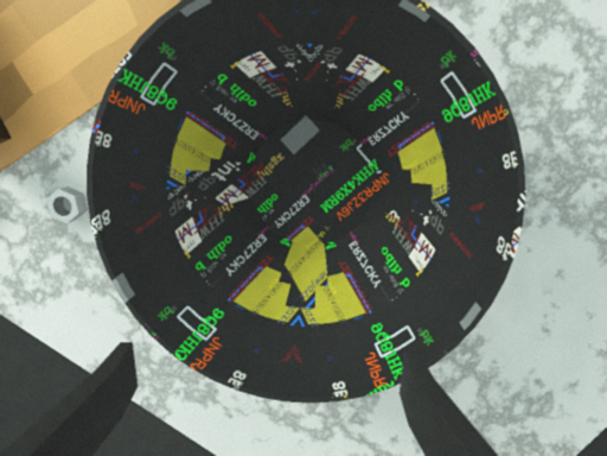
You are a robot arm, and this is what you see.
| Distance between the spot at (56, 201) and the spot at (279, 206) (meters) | 0.19 |
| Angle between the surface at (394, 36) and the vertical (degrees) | 31 |
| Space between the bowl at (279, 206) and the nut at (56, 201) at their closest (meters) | 0.10 |
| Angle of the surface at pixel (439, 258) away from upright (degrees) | 35 |
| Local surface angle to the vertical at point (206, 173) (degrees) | 39 |
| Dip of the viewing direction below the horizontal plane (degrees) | 75 |
